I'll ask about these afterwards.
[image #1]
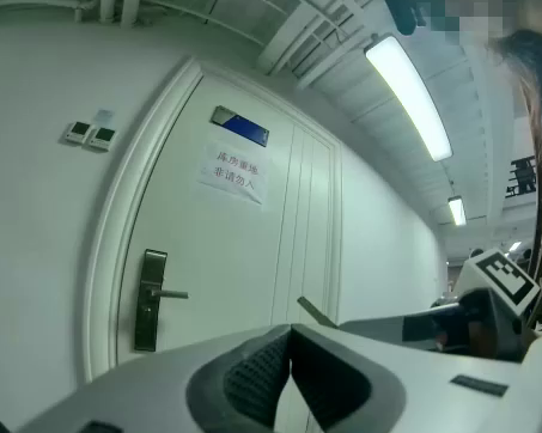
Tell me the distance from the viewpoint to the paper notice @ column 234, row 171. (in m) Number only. 0.76
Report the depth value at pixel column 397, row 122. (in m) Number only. 1.34
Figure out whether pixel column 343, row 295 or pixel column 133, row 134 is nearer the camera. pixel column 133, row 134
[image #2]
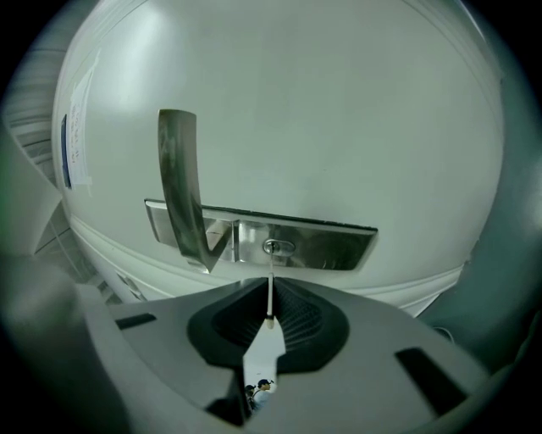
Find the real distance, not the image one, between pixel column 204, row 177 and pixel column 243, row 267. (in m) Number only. 0.13
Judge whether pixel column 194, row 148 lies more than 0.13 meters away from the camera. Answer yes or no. no
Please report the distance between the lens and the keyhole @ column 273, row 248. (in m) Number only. 0.15
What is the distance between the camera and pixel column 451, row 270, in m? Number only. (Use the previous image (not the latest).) 3.05
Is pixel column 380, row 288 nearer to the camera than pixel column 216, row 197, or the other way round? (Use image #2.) pixel column 216, row 197
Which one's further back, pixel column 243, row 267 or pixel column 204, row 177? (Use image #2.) pixel column 243, row 267
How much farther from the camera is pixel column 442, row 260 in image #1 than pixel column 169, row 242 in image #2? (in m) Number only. 2.63
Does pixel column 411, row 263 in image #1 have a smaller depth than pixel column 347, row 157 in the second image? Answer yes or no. no
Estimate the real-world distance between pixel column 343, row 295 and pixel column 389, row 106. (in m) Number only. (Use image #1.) 1.55
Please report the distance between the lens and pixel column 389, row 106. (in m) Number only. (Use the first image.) 1.23
